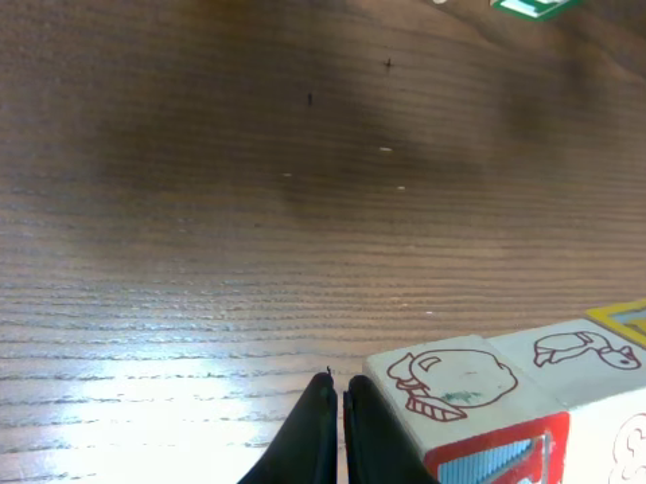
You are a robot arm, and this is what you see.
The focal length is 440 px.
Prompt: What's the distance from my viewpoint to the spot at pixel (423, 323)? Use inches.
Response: 7.8 in

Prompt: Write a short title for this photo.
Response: Illustrated blocks on a wooden table

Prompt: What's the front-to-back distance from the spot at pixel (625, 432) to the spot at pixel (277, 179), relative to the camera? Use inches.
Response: 3.6 in

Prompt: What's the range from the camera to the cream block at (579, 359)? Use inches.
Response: 3.5 in

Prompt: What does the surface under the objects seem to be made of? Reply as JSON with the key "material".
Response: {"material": "wood"}

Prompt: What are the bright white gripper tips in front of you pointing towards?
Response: The gripper tips are black, not white.

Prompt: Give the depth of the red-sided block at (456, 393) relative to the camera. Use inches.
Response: 3.1 in

